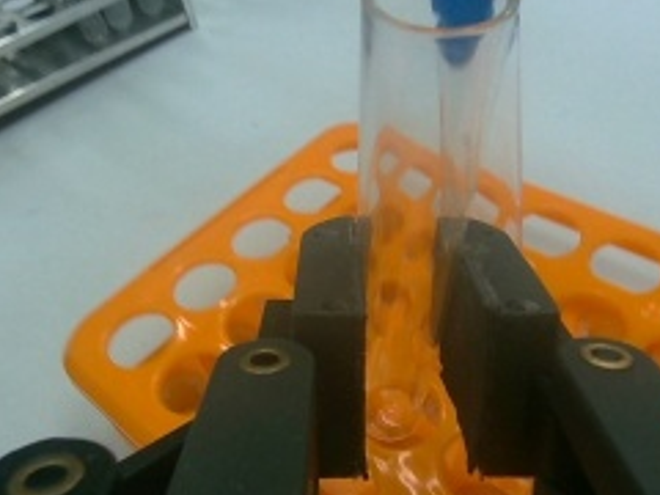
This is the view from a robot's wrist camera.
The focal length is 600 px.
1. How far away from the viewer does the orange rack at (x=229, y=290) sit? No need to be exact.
The camera is 17 cm from the orange rack at (x=229, y=290).
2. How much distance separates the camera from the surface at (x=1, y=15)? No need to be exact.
The camera is 33 cm from the surface at (x=1, y=15).
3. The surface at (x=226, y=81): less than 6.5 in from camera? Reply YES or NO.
NO
